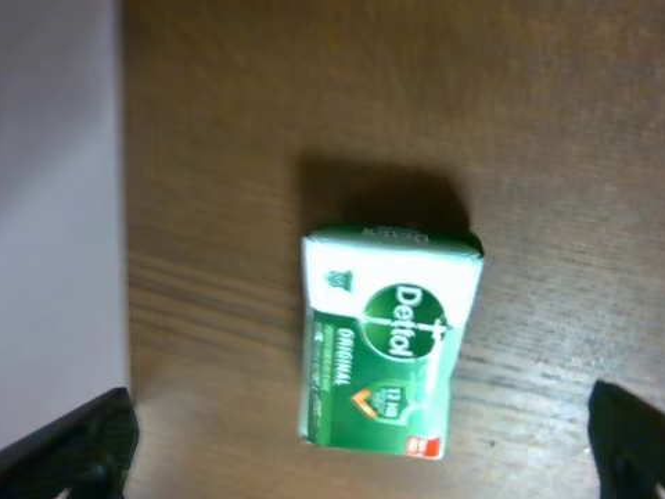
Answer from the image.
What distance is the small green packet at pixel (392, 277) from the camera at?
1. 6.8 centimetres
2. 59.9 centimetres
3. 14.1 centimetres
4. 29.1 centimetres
3
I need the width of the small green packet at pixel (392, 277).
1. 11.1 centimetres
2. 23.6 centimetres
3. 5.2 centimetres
3
